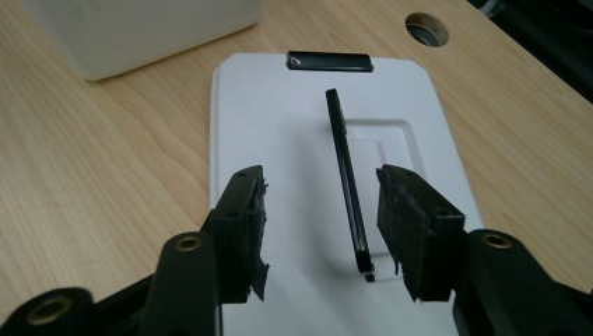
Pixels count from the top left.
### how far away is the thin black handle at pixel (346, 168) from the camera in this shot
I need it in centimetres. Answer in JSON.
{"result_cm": 19.1}

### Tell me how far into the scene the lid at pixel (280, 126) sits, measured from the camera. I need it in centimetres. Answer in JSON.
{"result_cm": 20.9}

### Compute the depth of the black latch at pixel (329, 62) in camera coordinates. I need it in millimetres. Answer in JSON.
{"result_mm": 241}

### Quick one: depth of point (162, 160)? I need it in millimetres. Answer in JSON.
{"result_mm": 212}

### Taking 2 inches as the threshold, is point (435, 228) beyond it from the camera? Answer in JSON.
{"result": true}

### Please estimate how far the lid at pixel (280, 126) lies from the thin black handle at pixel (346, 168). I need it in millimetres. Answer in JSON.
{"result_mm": 54}

